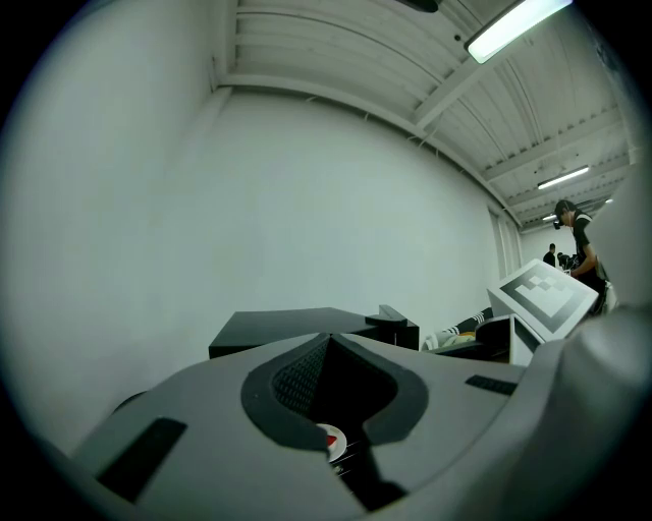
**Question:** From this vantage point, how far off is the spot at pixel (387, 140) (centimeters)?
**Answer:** The picture puts the spot at pixel (387, 140) at a depth of 124.9 cm.

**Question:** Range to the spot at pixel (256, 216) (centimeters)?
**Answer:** The range from the camera to the spot at pixel (256, 216) is 75.7 cm.

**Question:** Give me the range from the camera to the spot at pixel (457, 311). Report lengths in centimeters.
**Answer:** The distance between the lens and the spot at pixel (457, 311) is 126.9 cm.

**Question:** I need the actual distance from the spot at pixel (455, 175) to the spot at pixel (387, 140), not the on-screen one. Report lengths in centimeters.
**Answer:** Straight-line distance, the spot at pixel (455, 175) to the spot at pixel (387, 140): 136.5 cm.

